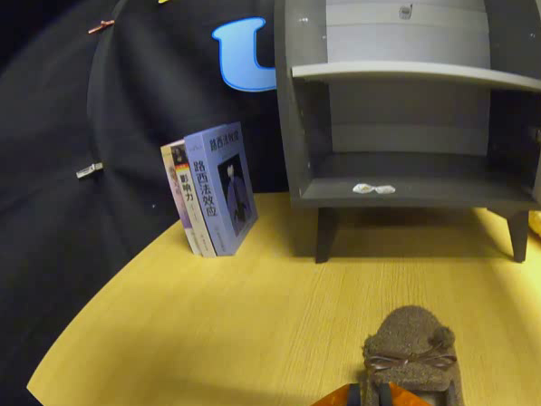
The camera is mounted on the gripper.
Does the spot at pixel x=520, y=391 lie farther from the camera than the table at x=217, y=333?
[1] No
[2] Yes
=> 1
Does the cabinet at x=410, y=71 lie farther from the camera than the small pale scrap at x=369, y=188?
[1] No
[2] Yes
=> 1
Does the spot at pixel x=179, y=184 lie farther from the camera than the spot at pixel x=305, y=170?
[1] No
[2] Yes
=> 2
Does the spot at pixel x=169, y=209 lie farther from the camera than the spot at pixel x=207, y=157?
[1] Yes
[2] No
=> 1
Does the spot at pixel x=373, y=246 lie farther from the camera than the spot at pixel x=507, y=267?
[1] Yes
[2] No
=> 1
